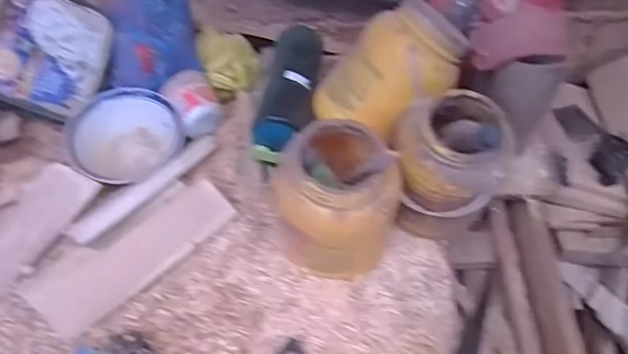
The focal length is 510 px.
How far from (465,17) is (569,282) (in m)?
0.631

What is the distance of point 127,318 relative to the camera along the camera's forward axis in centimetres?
70.6

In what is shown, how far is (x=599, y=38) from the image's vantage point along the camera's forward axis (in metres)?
1.146

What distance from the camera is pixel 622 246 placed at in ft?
3.474

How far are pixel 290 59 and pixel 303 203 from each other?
340mm

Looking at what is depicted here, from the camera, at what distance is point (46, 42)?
31.22 inches

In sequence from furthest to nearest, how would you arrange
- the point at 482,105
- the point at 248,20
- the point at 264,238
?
the point at 248,20, the point at 264,238, the point at 482,105

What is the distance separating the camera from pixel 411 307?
2.444 feet

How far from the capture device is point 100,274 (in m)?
0.768

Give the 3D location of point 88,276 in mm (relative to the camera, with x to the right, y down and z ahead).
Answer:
(-334, 147, 761)

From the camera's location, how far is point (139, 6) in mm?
861

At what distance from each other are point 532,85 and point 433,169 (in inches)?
7.67

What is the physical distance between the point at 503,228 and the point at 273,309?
402 millimetres

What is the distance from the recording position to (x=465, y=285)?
1.107 metres

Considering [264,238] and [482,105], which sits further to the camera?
[264,238]

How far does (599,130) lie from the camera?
1081 mm

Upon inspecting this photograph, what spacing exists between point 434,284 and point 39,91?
663 millimetres

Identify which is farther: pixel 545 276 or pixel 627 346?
pixel 627 346

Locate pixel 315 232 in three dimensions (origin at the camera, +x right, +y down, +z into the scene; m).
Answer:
(0.001, 0.072, 0.657)

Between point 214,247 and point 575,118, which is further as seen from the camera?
point 575,118

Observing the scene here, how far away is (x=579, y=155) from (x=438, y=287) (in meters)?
0.524

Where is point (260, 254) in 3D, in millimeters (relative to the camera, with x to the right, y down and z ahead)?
(-78, 112, 743)

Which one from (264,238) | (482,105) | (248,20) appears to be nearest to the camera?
(482,105)
